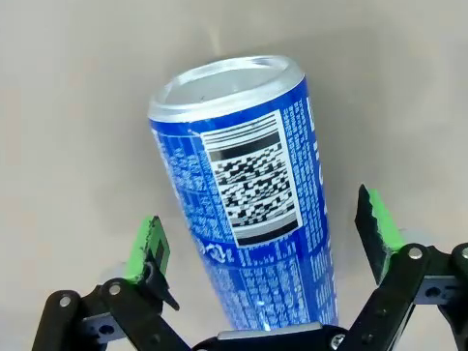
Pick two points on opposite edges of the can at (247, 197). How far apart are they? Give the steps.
Physical size ≈ 4.5 cm
Opposite edges: (182, 208), (322, 185)
Size in pixels = √((322 − 182)² + (208 − 185)²) = 142 px
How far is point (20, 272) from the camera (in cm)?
17.6
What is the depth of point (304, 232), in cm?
10.6
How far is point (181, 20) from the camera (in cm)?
12.8
